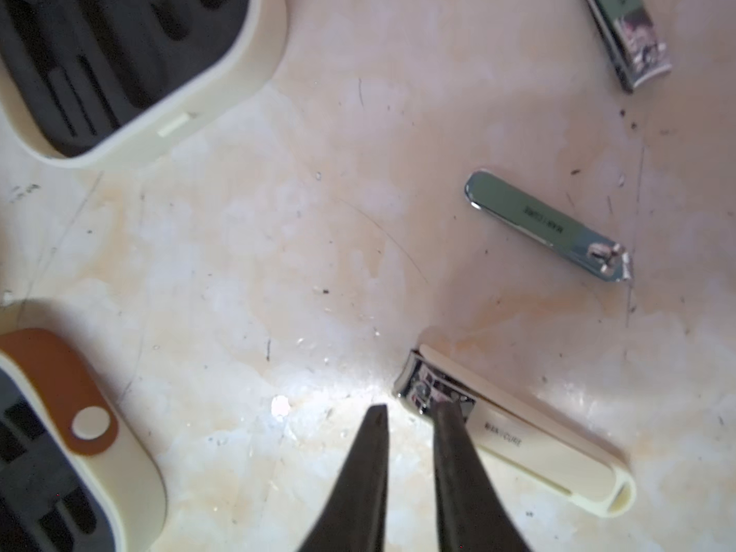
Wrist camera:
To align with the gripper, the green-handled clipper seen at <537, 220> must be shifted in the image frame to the left.
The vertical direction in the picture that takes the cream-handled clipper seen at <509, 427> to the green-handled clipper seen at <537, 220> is up.
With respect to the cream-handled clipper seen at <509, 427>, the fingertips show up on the left side of the frame.
